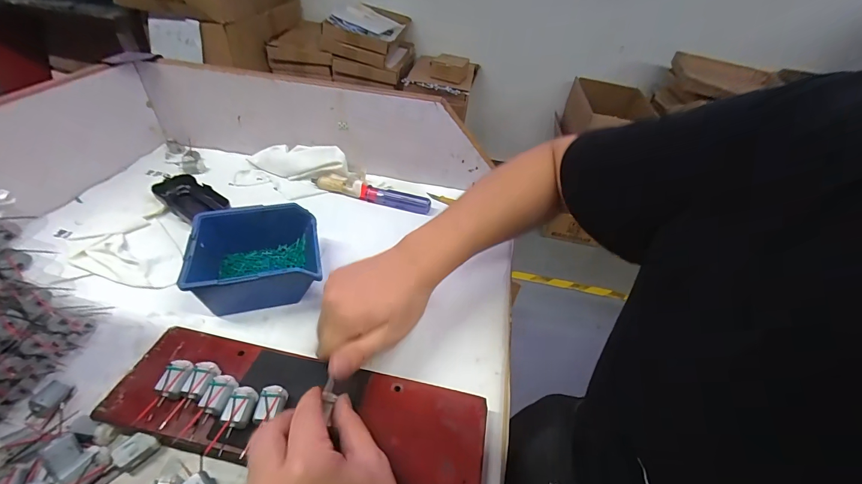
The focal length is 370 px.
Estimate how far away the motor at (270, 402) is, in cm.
28.4
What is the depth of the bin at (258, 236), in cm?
40.0
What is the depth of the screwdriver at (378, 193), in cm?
54.7
